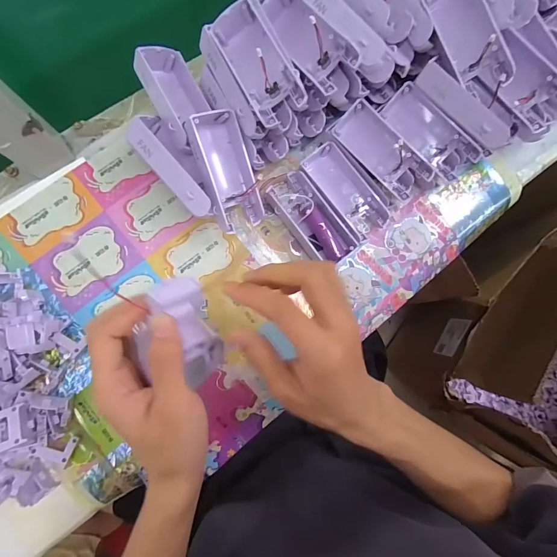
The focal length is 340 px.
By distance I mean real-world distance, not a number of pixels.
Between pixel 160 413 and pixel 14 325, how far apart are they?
0.662 ft

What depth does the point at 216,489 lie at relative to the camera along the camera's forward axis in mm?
443

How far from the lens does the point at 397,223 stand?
15.30 inches

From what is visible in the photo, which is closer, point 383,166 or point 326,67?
point 326,67

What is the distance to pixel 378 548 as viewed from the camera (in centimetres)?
24.5

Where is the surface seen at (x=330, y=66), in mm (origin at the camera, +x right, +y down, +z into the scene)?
(49, -200, 318)

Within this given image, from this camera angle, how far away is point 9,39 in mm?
527

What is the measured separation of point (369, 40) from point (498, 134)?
15.3cm

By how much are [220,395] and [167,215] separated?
7.86 inches

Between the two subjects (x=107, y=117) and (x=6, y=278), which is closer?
(x=6, y=278)

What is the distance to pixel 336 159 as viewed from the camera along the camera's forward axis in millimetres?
377

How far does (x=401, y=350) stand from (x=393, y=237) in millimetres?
726

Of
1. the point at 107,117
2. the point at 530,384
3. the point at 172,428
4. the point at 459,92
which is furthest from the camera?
the point at 530,384

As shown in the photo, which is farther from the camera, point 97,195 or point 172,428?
point 97,195

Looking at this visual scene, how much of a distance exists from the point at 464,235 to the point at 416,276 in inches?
3.12

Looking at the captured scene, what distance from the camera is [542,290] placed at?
2.104 feet

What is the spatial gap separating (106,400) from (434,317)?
86.0 centimetres

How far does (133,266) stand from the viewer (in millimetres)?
351

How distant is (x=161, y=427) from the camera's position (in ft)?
0.678

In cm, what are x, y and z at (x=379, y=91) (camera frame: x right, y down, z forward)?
(11.0, -20.4, 36.8)

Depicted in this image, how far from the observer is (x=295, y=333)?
211mm

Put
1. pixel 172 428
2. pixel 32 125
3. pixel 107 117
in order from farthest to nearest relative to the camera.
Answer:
pixel 107 117
pixel 32 125
pixel 172 428

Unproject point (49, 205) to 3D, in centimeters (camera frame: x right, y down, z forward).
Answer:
(-23.5, -7.5, 34.5)
